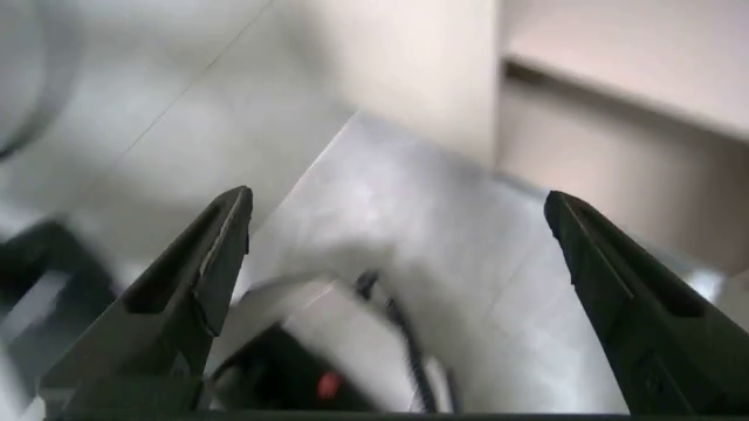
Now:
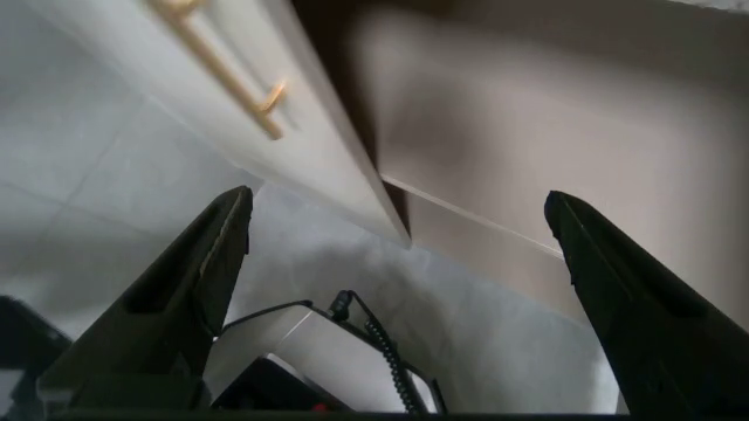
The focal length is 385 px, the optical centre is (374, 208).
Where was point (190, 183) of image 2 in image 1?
[287, 75]
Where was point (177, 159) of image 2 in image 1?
[283, 46]
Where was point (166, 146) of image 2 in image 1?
[278, 29]
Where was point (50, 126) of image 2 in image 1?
out of view
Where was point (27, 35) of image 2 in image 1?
out of view
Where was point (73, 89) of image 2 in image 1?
out of view
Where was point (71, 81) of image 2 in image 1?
out of view
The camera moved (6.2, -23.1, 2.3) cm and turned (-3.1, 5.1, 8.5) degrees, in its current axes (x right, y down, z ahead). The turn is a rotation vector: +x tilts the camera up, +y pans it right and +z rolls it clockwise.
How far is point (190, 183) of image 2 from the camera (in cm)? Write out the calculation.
In image 1: (287, 75)
Lens distortion: small
Corrected for the turn = (287, 75) rotated by (3.1, -5.1, -8.5) degrees = (227, 65)
Shift in y = 65 - 183 = -118 px
Pixels from centre = 65 - 208 = -143 px
Depth = (focal length * move down - pixels from centre * move ahead) / shift = (385 * (-23.1) - (-143) * 2.3) / (-118) = (-8893.5 - (-328.9)) / (-118) = -8564.6 / (-118) = 72.6 cm
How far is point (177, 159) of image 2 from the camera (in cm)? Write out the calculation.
In image 1: (283, 46)
Lens distortion: small
Corrected for the turn = (283, 46) rotated by (3.1, -5.1, -8.5) degrees = (217, 35)
Shift in y = 35 - 159 = -124 px
Pixels from centre = 35 - 208 = -173 px
Depth = (focal length * move down - pixels from centre * move ahead) / shift = (385 * (-23.1) - (-173) * 2.3) / (-124) = (-8893.5 - (-397.9)) / (-124) = -8495.6 / (-124) = 68.5 cm
